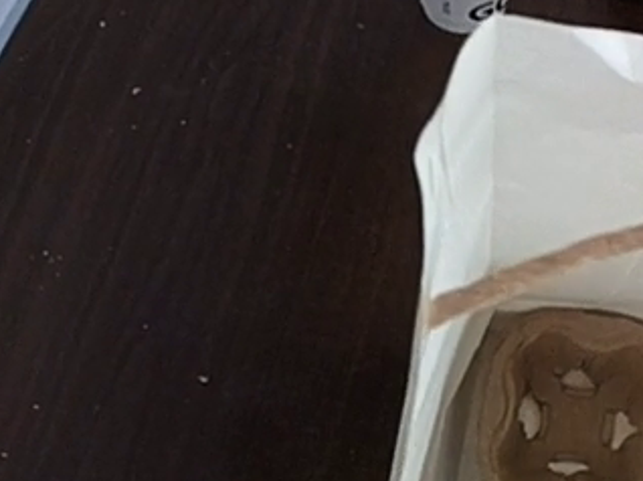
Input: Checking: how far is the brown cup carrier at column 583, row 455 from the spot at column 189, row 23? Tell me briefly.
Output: My estimate is 0.413 m.
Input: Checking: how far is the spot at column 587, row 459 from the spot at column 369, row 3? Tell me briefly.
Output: My estimate is 0.345 m.
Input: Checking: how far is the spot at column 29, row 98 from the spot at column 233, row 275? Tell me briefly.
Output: My estimate is 0.249 m.
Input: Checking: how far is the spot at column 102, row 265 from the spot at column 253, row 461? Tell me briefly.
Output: My estimate is 0.167 m.
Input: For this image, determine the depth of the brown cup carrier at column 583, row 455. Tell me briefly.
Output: It's about 0.337 m away.
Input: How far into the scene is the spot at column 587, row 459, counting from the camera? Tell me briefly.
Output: I'd estimate 0.336 m.
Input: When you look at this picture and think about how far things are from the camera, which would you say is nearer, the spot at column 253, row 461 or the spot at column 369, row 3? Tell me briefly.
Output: The spot at column 253, row 461 is closer to the camera.
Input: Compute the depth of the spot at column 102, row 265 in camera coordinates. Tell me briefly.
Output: Approximately 0.441 m.
